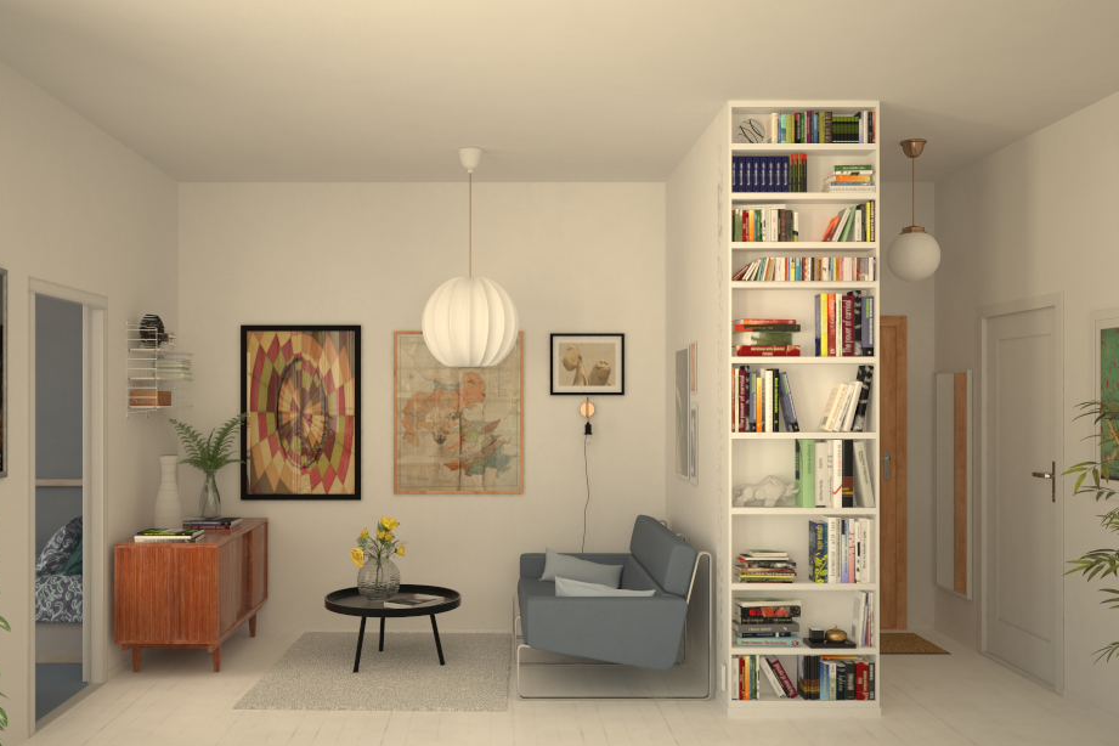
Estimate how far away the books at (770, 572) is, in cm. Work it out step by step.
Opposite edges: (738, 572), (796, 572)
Actual span ~ 27.7 cm
Apparent span = 796 - 738 = 58 px
Focal length ~ 1080 px
Depth = focal length * actual span / apparent span = 1080 * 27.7 / 58 = 515.8 cm
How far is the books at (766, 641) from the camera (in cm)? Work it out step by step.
Opposite edges: (732, 640), (801, 640)
Actual span ~ 33.1 cm
Apparent span = 801 - 732 = 69 px
Depth = focal length * actual span / apparent span = 1080 * 33.1 / 69 = 518.1 cm
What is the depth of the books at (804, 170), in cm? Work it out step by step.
Opposite edges: (804, 153), (804, 192)
Actual span ~ 18.7 cm
Apparent span = 192 - 153 = 39 px
Depth = focal length * actual span / apparent span = 1080 * 18.7 / 39 = 517.8 cm
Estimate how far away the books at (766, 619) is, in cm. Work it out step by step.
Opposite edges: (732, 617), (792, 621)
Actual span ~ 29.0 cm
Apparent span = sqrt((792 - 732)**2 + (621 - 617)**2) = 60 px
Depth = focal length * actual span / apparent span = 1080 * 29.0 / 60 = 522.0 cm
